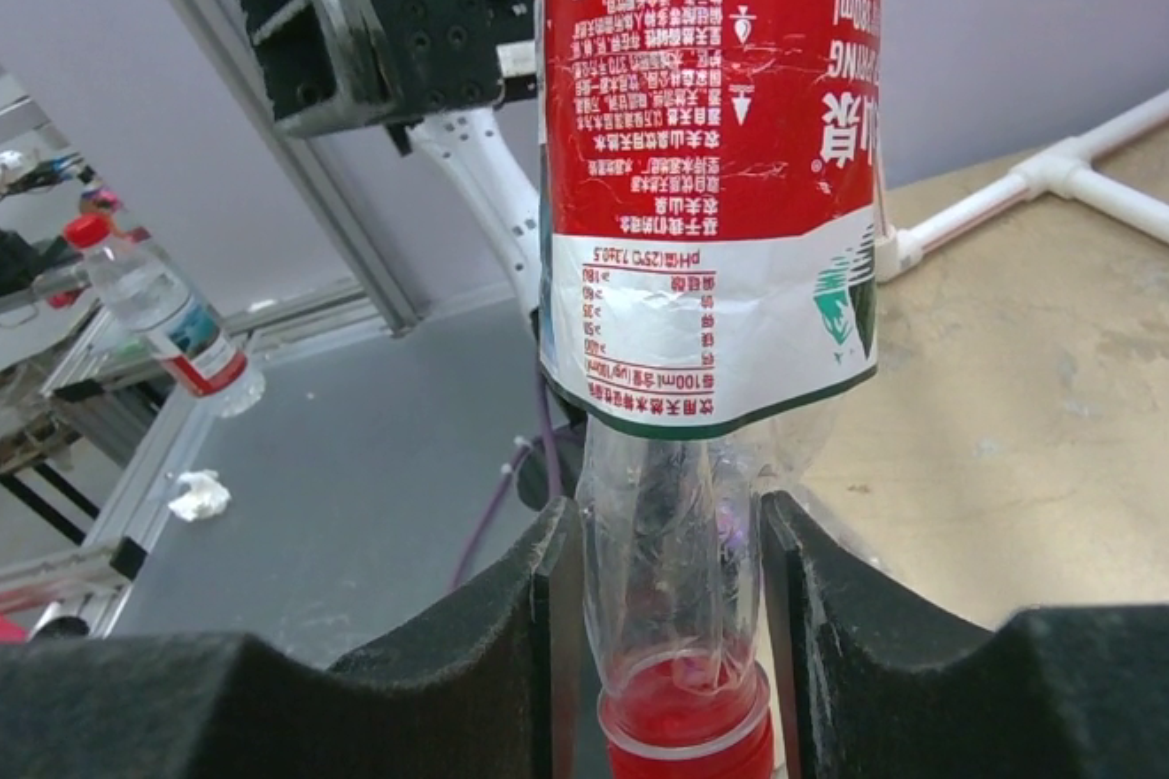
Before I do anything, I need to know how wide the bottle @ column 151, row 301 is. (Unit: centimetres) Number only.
6.1

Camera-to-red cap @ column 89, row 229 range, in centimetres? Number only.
66.8

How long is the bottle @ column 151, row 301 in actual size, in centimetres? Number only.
23.0

